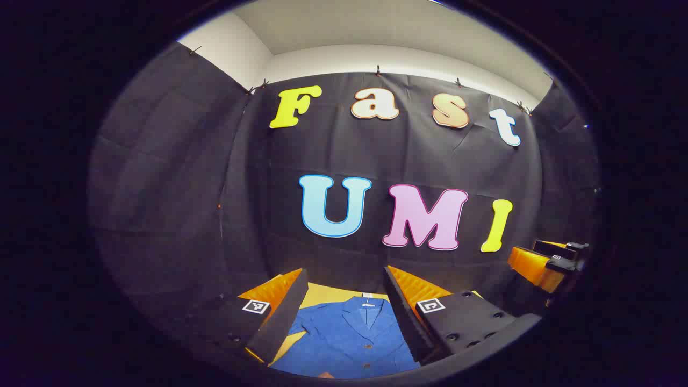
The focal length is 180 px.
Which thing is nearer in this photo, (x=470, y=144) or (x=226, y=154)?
(x=470, y=144)

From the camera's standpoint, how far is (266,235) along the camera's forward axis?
834mm

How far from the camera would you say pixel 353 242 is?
730mm

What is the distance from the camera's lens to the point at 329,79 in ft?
2.596

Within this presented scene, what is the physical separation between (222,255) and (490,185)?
1462mm

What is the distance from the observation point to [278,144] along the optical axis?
2.683 feet

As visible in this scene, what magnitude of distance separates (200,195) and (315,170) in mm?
642

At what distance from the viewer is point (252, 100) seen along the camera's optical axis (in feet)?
2.839

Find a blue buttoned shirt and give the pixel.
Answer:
(349, 336)

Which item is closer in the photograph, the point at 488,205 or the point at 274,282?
the point at 274,282

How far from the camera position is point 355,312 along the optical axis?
549mm

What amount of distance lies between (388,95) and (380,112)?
0.434 feet

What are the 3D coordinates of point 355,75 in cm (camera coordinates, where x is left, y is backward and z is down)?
(-6.4, -76.1, -80.2)

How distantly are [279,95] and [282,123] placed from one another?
269mm

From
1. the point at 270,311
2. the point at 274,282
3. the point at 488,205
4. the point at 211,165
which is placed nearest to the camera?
the point at 270,311

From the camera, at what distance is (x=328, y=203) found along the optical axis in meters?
0.752

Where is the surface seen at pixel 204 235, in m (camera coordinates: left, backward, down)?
(0.748, -0.676, 0.231)

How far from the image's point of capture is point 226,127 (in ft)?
2.554

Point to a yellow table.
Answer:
[323, 294]
